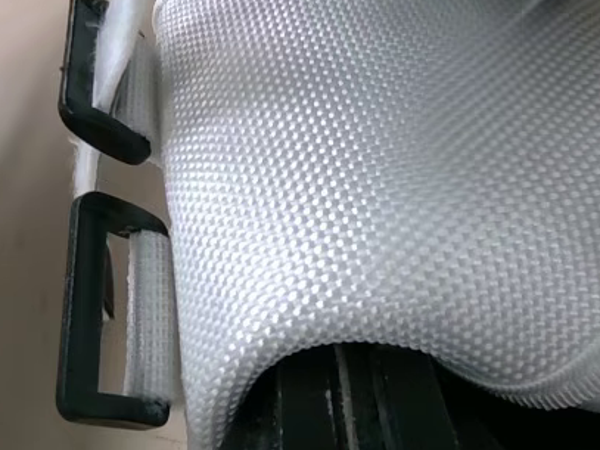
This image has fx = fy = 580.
So how far away from us is the spot at pixel (x=173, y=219) in this picture?
=> 88 millimeters
How much is the distance from the spot at pixel (x=336, y=208) to the spot at pixel (x=173, y=219)?
=> 29 millimeters
Compute the depth of the spot at pixel (x=336, y=208) in camera coordinates.
=> 71 millimeters
What's the camera depth reading for the spot at pixel (x=294, y=16)?
=> 97 millimeters
Which object has the greater depth, the spot at pixel (x=363, y=49) or the spot at pixel (x=372, y=343)?
=> the spot at pixel (x=363, y=49)
Depth of the spot at pixel (x=111, y=36) from the viewer?
=> 97 millimeters
Estimate depth: the spot at pixel (x=193, y=75).
=> 98 millimeters
Checking: how far is the spot at pixel (x=111, y=36) from the spot at pixel (x=294, y=16)?
=> 30 millimeters
